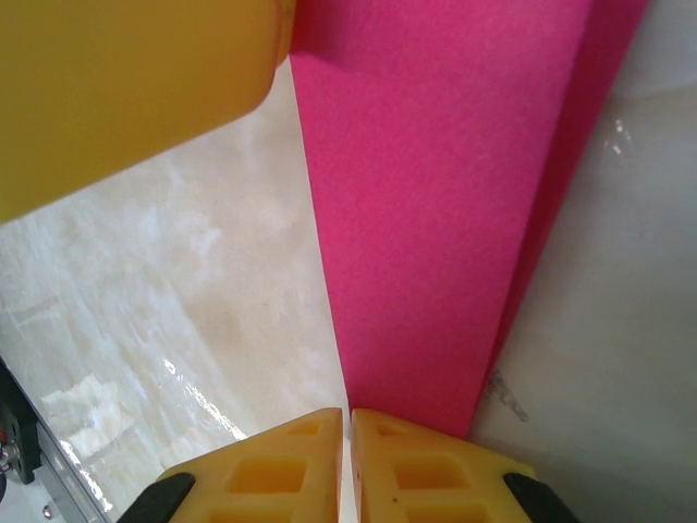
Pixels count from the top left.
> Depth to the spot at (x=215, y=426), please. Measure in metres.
roughly 0.129 m
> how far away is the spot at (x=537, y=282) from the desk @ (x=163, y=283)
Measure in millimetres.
roughly 110 mm
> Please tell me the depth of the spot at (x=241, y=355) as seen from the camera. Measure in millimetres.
roughly 114 mm
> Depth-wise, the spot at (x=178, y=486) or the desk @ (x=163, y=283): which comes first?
the spot at (x=178, y=486)
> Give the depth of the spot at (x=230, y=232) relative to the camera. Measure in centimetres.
roughly 10.6 cm
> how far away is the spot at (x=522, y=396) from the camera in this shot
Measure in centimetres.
roughly 6.7 cm
